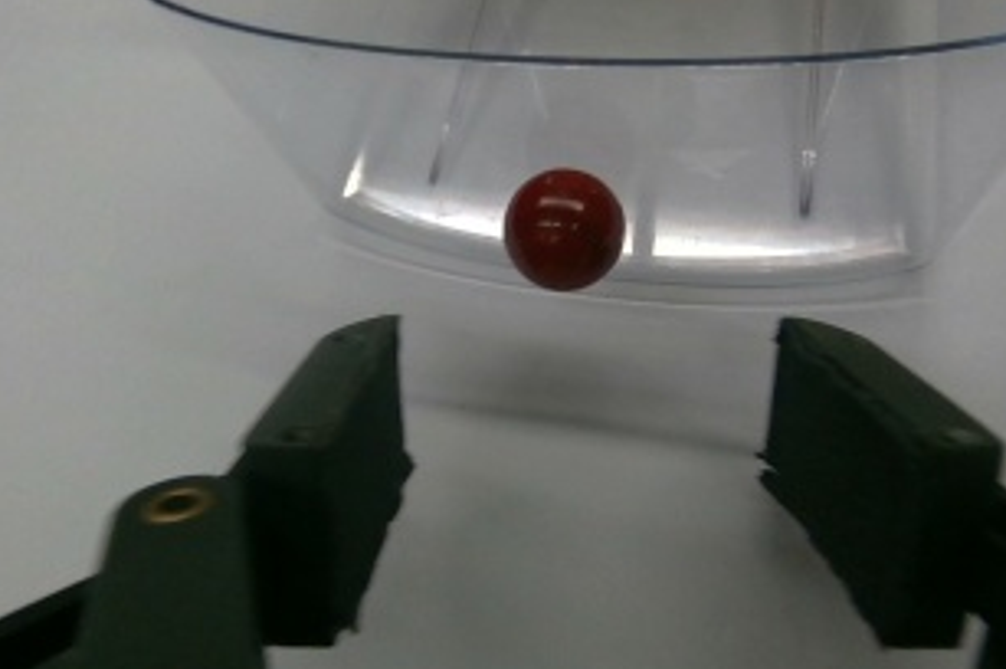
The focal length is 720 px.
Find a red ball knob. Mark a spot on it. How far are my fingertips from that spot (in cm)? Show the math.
Where the fingertips would meet: at (586, 365), depth ≈ 11.2 cm
Red ball knob: at (565, 227), depth ≈ 9.4 cm
Ahead = object depth - fingertip depth = 9.4 - 11.2 = -1.8 cm
Right of the fingertips ≈ -0.4 cm
Down from the fingertips ≈ -1.9 cm
Distance = √(ahead² + right² + down²) = √((-1.8)² + (-0.4)² + (-1.9)²) = 2.6 cm
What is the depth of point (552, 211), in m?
0.094
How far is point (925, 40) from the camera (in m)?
0.155
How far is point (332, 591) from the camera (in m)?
0.068
